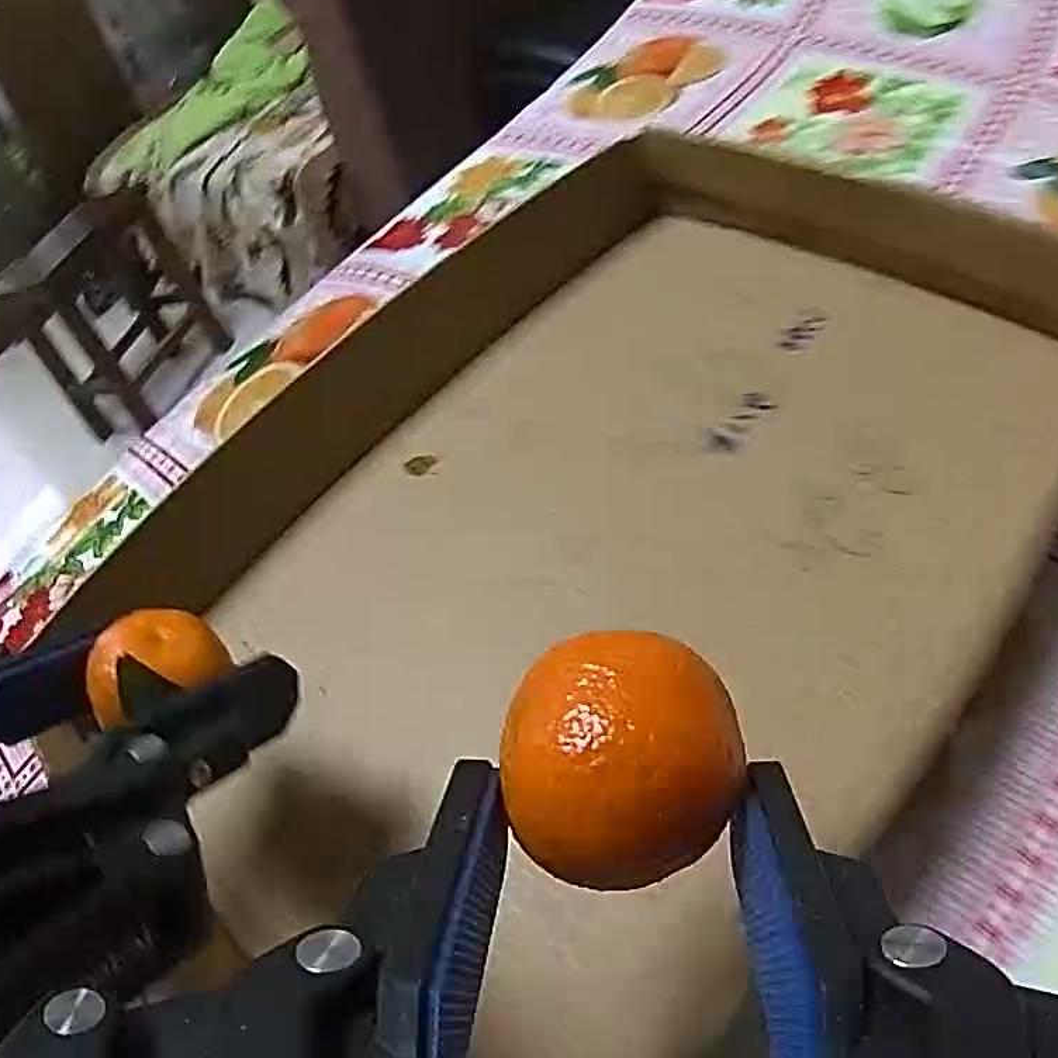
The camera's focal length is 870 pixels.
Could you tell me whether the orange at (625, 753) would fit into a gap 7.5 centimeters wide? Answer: yes
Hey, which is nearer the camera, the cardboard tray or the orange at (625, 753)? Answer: It looks like the orange is nearer.
